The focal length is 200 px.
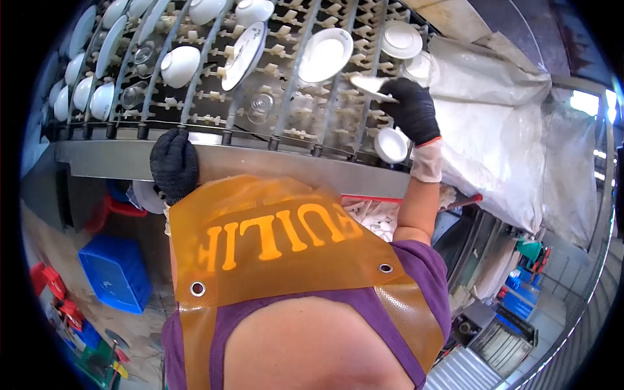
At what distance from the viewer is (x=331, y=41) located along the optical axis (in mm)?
348

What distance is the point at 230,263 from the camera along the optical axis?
0.562 ft

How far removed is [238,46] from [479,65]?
0.764m

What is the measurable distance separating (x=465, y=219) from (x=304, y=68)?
158.7 centimetres

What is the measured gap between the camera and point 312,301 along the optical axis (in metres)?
0.142

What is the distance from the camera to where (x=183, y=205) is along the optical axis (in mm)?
234

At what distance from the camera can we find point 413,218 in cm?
36.9

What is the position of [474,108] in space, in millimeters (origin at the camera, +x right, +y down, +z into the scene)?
(540, -309, 534)

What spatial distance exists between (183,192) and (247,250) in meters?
0.203

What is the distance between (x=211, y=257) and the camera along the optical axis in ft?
0.585

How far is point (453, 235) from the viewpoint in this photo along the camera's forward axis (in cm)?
149.2

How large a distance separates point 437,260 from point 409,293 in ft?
0.414

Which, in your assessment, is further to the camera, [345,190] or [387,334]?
[345,190]

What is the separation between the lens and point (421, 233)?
1.162ft

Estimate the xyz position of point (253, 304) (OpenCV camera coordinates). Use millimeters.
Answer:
(-59, 90, 135)

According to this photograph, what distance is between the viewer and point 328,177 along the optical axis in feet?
1.507

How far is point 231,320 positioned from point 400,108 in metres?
0.356

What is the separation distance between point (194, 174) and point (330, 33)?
0.412 meters

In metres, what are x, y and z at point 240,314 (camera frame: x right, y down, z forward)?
(-0.068, 0.097, 0.127)
